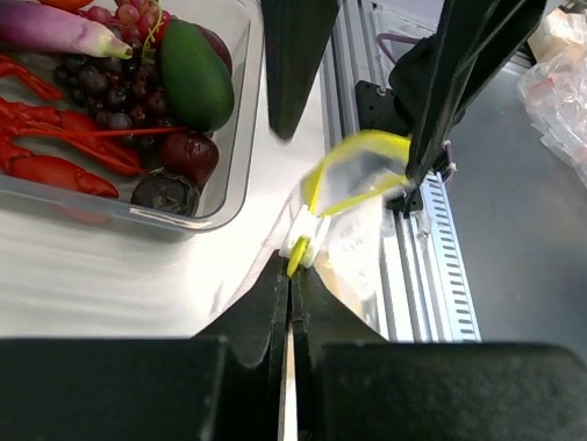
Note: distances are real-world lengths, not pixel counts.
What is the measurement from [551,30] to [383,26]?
0.363 metres

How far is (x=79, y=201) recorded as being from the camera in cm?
30.5

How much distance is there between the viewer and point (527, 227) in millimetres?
619

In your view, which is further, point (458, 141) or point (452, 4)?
point (458, 141)

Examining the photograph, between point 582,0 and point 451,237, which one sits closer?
point 451,237

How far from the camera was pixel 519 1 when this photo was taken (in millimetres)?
139

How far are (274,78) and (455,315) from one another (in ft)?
1.348

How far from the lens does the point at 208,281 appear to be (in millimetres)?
406

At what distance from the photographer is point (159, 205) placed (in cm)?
36.5

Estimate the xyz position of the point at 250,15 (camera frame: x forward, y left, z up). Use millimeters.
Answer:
(483, 47, 222)

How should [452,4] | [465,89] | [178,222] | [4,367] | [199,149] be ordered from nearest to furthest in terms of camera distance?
[4,367] → [452,4] → [465,89] → [178,222] → [199,149]

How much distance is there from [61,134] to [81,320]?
0.153 m

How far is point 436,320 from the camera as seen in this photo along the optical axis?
0.481 m

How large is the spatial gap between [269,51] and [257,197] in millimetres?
318

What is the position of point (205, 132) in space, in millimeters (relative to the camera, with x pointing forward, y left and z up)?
(418, 82, 82)

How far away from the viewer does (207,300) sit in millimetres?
397

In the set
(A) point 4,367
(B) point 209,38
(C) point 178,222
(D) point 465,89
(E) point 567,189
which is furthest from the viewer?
(E) point 567,189

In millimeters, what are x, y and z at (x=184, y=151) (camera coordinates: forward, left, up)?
(391, 94, 59)

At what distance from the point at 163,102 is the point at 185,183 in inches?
3.14

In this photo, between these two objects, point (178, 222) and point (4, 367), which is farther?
point (178, 222)

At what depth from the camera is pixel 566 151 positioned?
28.96 inches

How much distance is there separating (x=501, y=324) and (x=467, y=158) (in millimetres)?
242

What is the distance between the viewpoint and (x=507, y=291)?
54.6 cm
